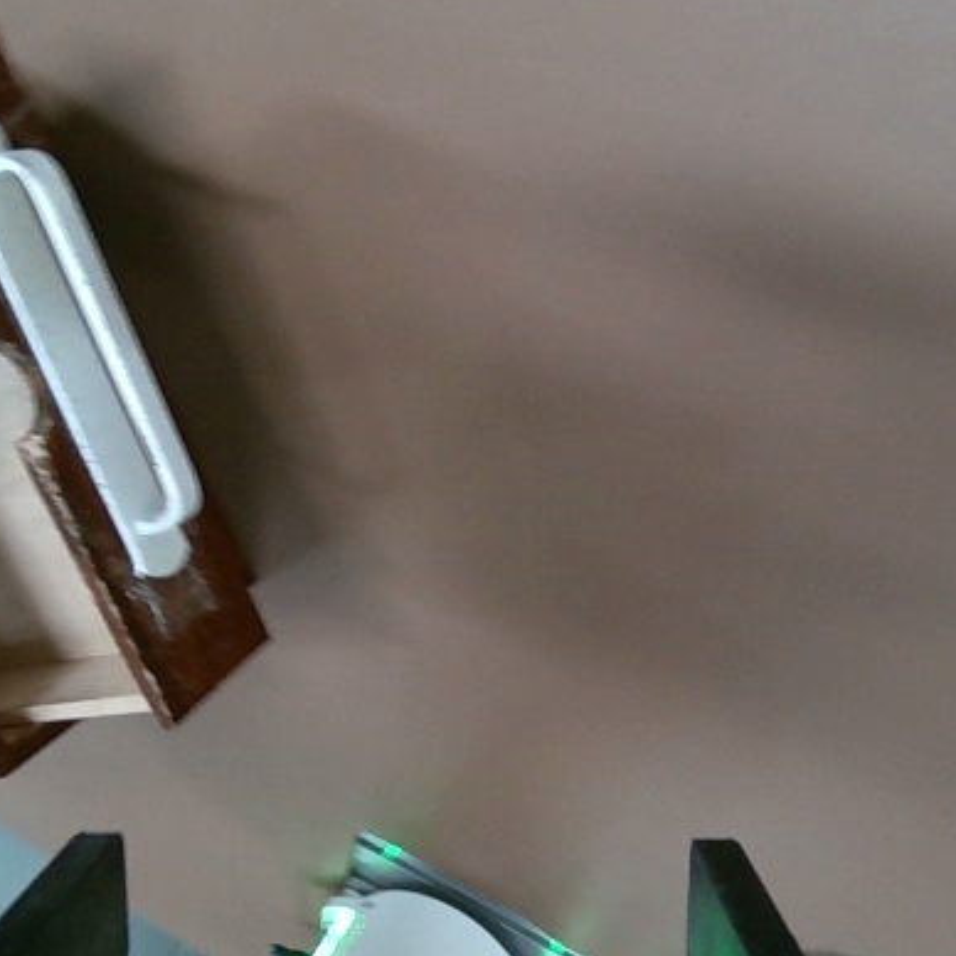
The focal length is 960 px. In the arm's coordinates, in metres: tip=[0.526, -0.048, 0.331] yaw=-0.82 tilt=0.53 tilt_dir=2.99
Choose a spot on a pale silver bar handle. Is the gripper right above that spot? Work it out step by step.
Pale silver bar handle: at (16, 195)
Spot straight below the gripper: (746, 302)
Error right in the image ~ -0.278 m
Error up in the image ~ 0.051 m
Image right, in the arm's axes = (cos(yaw), sin(yaw)) = (cos(-0.82), sin(-0.82)) = (0.682, -0.731)
Image up, in the arm's axes = (-sin(yaw), cos(yaw)) = (0.731, 0.682)
Move = error right * image right + error up * image up = -0.278 * (0.682, -0.731) + 0.051 * (0.731, 0.682) = (-0.152, 0.238) m
Goal = tip + move = (0.526, -0.048) + (-0.152, 0.238) = (0.374, 0.190) m
Length of the move = sqrt((-0.152)**2 + 0.238**2) = 0.282 m
Lined up (within 0.02 m)? 0.282 >= 0.02, so no
